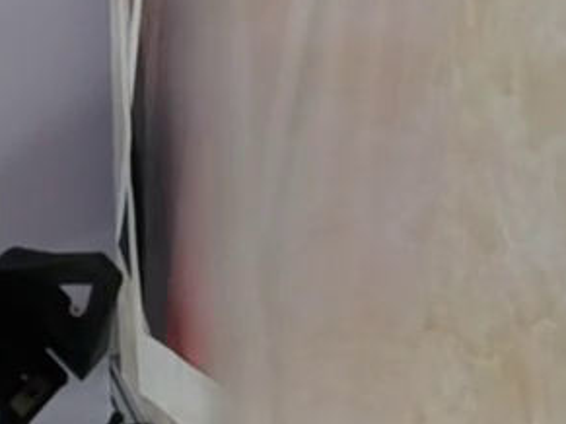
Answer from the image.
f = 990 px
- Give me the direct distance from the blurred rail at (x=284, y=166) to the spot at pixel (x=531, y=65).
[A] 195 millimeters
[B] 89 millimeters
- A
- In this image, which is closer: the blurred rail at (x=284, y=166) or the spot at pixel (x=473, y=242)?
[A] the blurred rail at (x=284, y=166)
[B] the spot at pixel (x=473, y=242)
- B
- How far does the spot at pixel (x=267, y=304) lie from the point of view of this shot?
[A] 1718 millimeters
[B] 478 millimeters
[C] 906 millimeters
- B
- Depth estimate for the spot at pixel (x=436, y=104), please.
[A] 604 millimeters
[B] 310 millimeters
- B
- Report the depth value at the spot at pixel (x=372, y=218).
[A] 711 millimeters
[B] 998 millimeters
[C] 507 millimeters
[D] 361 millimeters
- D
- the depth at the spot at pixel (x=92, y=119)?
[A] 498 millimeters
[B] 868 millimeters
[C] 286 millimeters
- B
